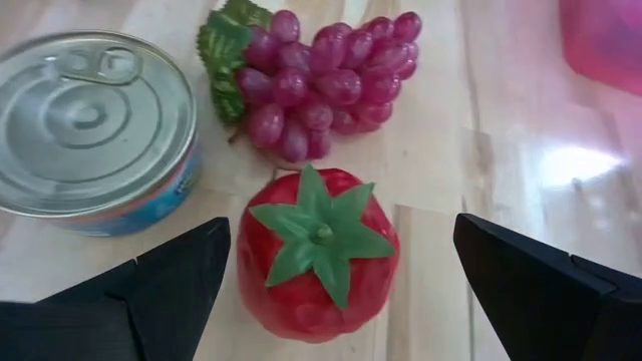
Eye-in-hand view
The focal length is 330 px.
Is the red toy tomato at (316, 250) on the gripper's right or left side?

left

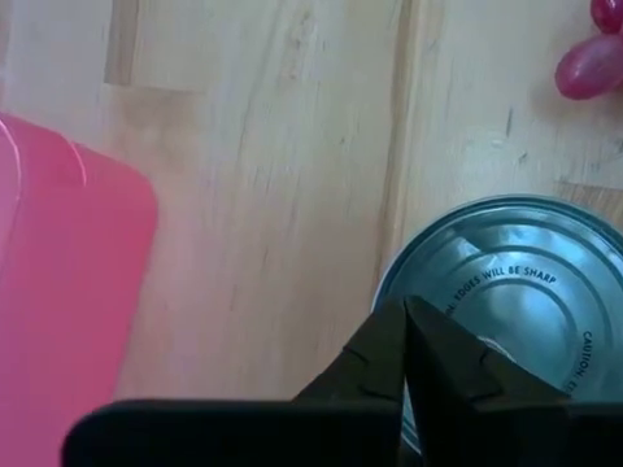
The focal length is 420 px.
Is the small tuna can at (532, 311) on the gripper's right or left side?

right

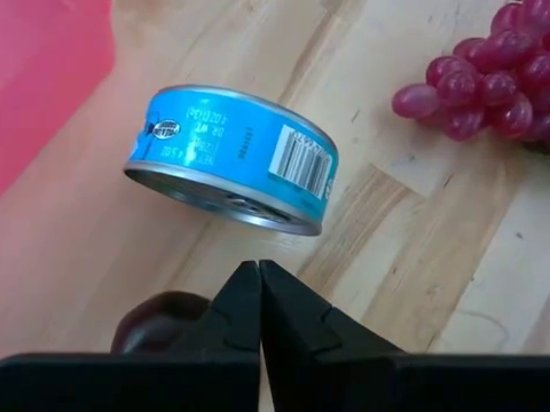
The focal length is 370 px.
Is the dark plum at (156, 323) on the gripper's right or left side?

left

